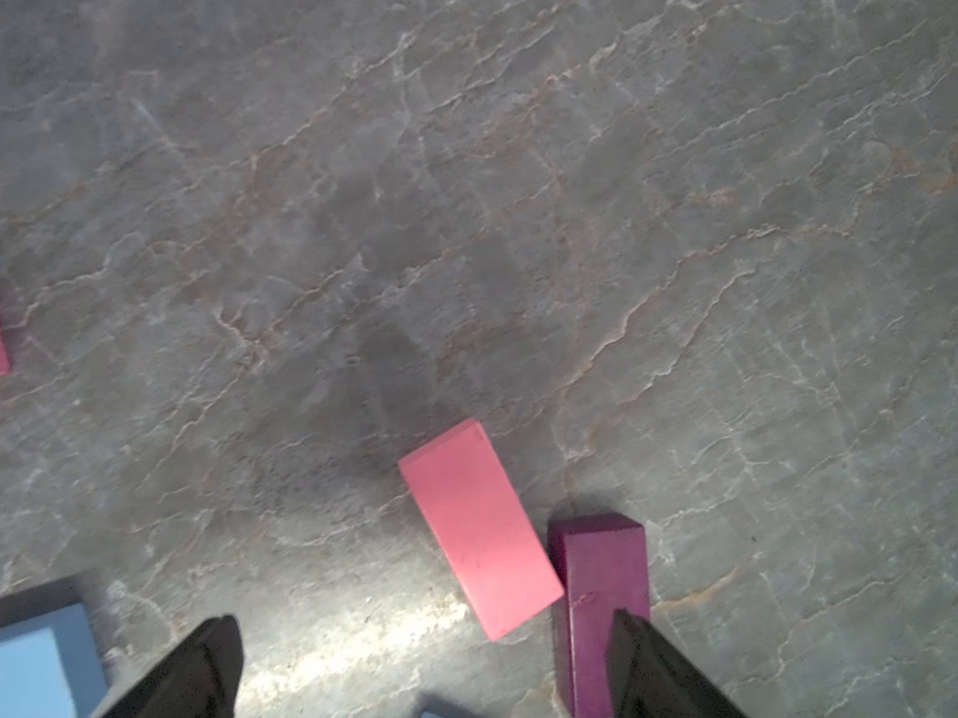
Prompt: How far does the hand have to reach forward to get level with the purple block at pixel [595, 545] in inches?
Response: 2.0 inches

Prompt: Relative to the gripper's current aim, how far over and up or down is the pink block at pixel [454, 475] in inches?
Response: right: 0.4 inches and up: 0.1 inches

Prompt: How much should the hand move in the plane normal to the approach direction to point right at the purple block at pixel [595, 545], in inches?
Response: right: 2.3 inches and down: 0.9 inches

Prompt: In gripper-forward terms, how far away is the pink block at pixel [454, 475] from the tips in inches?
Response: 2.2 inches

